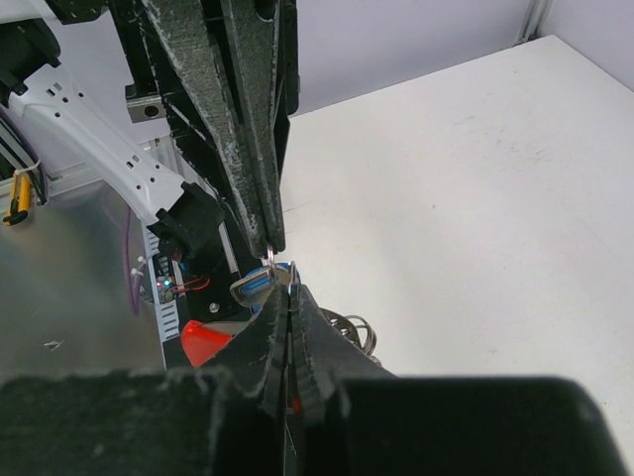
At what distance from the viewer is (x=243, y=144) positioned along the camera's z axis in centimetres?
14.3

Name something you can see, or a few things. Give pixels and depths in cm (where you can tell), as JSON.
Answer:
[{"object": "red strip", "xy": [205, 338]}, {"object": "rings", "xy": [351, 327]}, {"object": "blue tag", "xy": [255, 289], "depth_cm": 16.0}]

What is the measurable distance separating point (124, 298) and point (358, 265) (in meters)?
0.341

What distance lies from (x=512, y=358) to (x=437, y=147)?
35.9cm

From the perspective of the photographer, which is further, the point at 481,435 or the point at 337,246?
the point at 337,246

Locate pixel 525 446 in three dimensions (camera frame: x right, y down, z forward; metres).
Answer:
(0.015, 0.015, 0.030)

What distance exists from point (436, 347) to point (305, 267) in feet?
0.669

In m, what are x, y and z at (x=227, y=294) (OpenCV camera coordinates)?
(-0.126, 0.078, 0.591)

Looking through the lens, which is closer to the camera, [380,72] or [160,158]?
[160,158]

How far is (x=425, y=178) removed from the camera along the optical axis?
68.5cm

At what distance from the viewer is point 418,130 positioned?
2.454 feet

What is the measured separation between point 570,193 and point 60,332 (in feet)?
2.508

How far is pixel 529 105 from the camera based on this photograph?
2.500 ft

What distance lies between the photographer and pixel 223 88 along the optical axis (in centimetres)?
14.1

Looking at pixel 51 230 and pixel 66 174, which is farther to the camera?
pixel 66 174

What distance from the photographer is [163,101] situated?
6.96 inches

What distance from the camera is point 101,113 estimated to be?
1.519 feet

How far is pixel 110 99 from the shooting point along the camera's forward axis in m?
0.699
